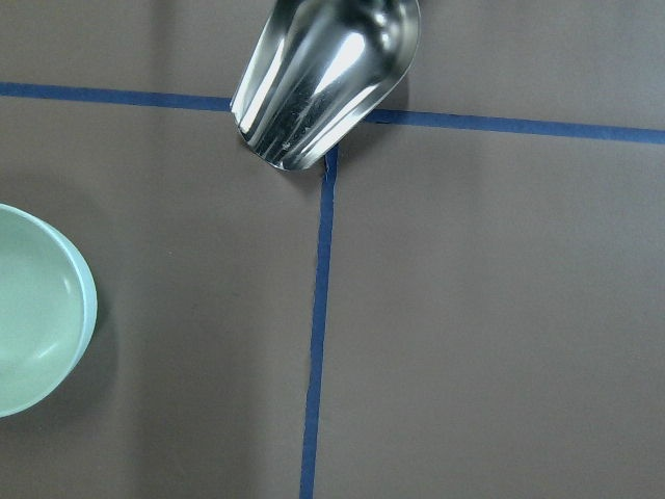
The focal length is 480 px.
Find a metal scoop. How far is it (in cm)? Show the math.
Pixel: (328, 57)
Endpoints: (258, 44), (381, 99)
Size in pixels = √((381 - 258)² + (99 - 44)²) = 135 px
True size ≈ 9.5 cm
Depth = focal length · true size / size in pixels = 480 · 9.5 / 135 = 33.8 cm
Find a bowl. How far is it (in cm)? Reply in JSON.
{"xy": [47, 285], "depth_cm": 35.0}
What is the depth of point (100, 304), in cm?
35.8
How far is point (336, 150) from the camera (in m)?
0.36
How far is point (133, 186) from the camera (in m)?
0.36
